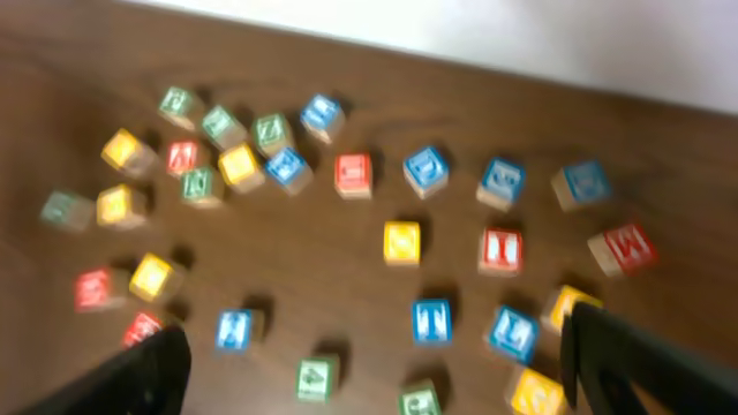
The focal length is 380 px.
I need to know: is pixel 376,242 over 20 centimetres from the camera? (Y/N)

Y

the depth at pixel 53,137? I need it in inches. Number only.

17.3

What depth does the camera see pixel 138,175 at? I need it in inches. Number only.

16.1

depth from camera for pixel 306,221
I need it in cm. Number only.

36.7

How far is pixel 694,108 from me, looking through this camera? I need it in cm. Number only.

34.1

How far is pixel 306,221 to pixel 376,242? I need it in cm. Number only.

7.3

